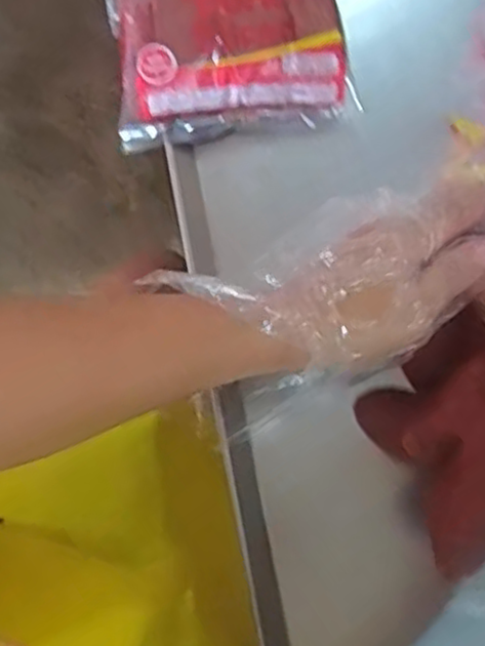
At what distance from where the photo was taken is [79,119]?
1335 mm

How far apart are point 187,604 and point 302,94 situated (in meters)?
0.333

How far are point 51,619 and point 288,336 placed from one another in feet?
0.640

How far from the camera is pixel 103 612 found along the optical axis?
0.396 meters

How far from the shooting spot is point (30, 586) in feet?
1.268

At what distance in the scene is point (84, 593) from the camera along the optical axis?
1.306 ft

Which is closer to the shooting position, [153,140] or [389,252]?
[389,252]

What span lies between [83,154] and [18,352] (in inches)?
42.33

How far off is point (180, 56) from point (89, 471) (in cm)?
27.0

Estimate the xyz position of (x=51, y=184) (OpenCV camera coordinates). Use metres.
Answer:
(-0.347, -0.252, 1.335)

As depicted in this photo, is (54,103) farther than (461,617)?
Yes

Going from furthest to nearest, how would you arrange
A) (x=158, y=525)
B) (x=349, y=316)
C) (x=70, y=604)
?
(x=158, y=525)
(x=70, y=604)
(x=349, y=316)

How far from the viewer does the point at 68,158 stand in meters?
1.319

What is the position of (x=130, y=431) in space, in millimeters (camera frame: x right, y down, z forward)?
(-80, 78, 524)

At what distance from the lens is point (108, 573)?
1.349ft

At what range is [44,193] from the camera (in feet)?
4.398

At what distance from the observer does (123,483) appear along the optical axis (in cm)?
50.1

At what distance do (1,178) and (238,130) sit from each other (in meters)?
1.017

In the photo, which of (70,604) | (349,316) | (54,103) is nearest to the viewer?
(349,316)

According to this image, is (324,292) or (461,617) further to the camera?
(461,617)

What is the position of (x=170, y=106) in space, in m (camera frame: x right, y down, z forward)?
(-0.042, -0.126, 0.427)

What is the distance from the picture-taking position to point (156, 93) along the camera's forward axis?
16.69 inches

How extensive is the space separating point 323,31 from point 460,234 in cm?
15.3
